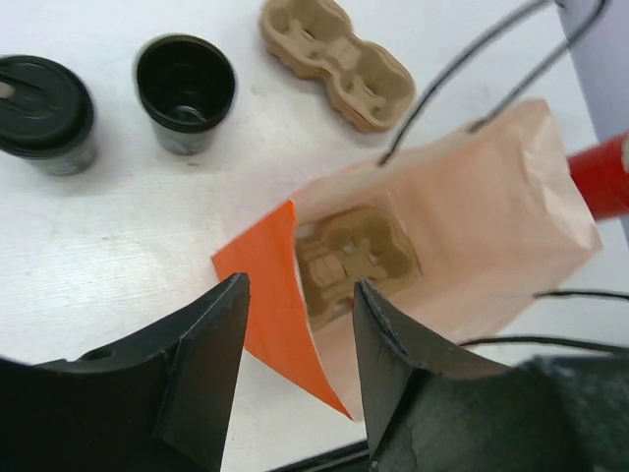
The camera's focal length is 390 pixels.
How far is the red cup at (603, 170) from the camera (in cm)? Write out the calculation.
Physical span ≈ 9.5 cm
Endpoints: (598, 145), (613, 216)
Apparent span = sqrt((613 - 598)^2 + (216 - 145)^2) = 73 px
Depth = focal length * physical span / apparent span = 390 * 9.5 / 73 = 50.8 cm
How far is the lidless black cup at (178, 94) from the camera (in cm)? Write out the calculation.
Physical span ≈ 8.8 cm
Endpoints: (146, 109), (233, 70)
Apparent span = sqrt((233 - 146)^2 + (109 - 70)^2) = 95 px
Depth = focal length * physical span / apparent span = 390 * 8.8 / 95 = 36.1 cm
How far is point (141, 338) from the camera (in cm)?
8.5
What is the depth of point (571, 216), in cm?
26.4
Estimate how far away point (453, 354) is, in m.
0.077
